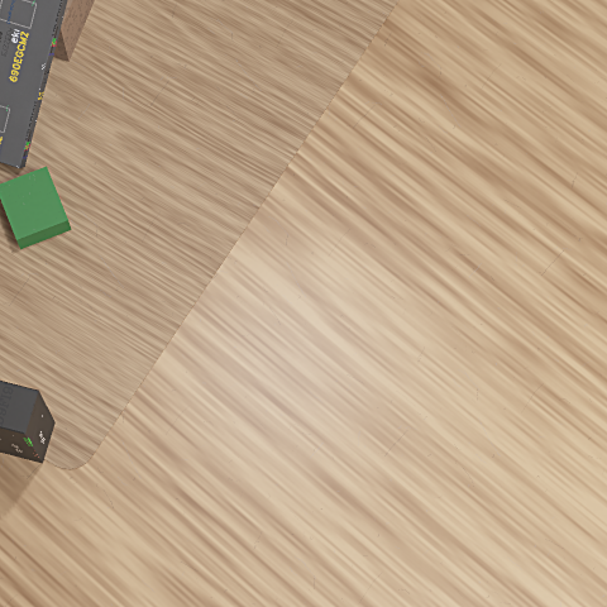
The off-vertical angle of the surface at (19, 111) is 60°.
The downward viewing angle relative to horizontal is 72°.
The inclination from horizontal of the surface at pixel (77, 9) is 90°.
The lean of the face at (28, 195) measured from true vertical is 90°.
